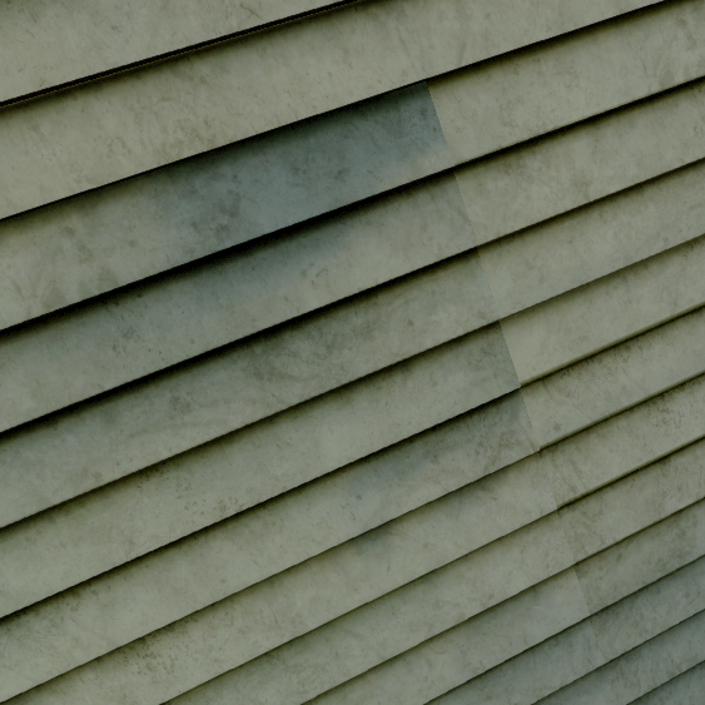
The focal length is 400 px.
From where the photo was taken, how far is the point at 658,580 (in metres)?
1.57

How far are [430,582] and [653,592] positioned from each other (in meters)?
0.98

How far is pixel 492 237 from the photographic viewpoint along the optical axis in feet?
4.23

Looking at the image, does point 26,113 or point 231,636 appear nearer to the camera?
point 26,113

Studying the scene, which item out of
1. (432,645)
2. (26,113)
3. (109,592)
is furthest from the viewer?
(432,645)

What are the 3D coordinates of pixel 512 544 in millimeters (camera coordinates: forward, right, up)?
(1440, 596, -712)

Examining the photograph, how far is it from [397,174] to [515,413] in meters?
0.88

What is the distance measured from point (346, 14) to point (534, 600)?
80.9 inches

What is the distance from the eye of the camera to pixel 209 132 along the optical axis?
3.72ft

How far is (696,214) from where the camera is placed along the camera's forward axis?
4.61ft

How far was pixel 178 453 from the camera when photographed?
1.22 metres

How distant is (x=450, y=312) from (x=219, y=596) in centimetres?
118

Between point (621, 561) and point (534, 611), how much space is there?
41 cm

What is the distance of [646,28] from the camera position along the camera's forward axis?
51.6 inches

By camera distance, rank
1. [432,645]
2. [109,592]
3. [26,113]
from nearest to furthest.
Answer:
[26,113] < [109,592] < [432,645]

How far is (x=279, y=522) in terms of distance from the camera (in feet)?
4.23

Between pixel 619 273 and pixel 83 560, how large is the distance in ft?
6.46

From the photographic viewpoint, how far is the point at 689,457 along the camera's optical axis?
1525 millimetres

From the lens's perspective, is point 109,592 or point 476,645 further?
point 476,645

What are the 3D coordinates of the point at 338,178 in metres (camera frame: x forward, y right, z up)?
(1.20, -0.04, 0.51)

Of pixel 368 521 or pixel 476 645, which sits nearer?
pixel 368 521

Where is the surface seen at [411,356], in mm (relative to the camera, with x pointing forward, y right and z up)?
(1306, 195, -15)

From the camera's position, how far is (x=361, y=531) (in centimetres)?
133
